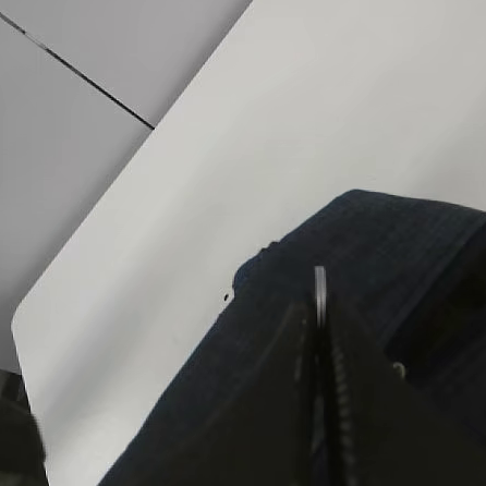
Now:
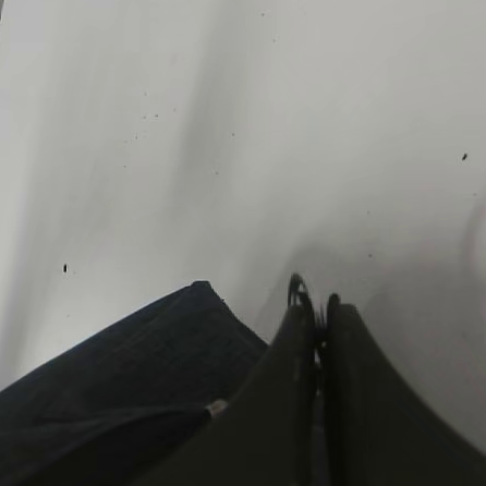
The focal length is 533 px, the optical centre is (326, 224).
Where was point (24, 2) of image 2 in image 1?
[250, 88]
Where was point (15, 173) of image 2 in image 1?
[195, 215]
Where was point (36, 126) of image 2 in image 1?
[236, 185]
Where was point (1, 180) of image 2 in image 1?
[172, 216]
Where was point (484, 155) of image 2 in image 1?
out of view
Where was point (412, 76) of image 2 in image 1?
out of view
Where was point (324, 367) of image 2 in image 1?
on the gripper
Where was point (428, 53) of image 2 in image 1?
out of view
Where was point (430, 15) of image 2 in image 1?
out of view
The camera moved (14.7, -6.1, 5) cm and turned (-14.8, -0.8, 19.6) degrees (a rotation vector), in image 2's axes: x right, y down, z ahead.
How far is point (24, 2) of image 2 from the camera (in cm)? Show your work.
Same point in image 1: (250, 88)
Lens distortion: small
Corrected for the turn = (250, 88) rotated by (14.8, 0.8, -19.6) degrees = (180, -32)
Parallax in x = 180 - 24 = 156 px
Pixels from centre = 180 - 326 = -146 px
Depth = (focal length * move right - pixels from centre * move ahead) / parallax = (533 * 14.7 - (-146) * 5) / 156 = (7835.1 - (-730)) / 156 = 8565.1 / 156 = 54.9 cm
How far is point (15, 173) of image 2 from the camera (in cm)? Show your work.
Same point in image 1: (195, 215)
Lens distortion: small
Corrected for the turn = (195, 215) rotated by (14.8, 0.8, -19.6) degrees = (180, 122)
Parallax in x = 180 - 15 = 165 px
Pixels from centre = 180 - 326 = -146 px
Depth = (focal length * move right - pixels from centre * move ahead) / parallax = (533 * 14.7 - (-146) * 5) / 165 = (7835.1 - (-730)) / 165 = 8565.1 / 165 = 51.9 cm
